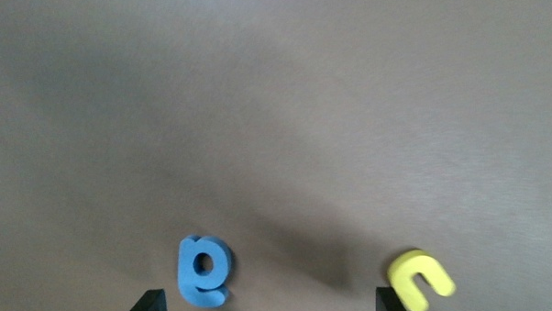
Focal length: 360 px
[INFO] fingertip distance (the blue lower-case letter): 3.4 cm.
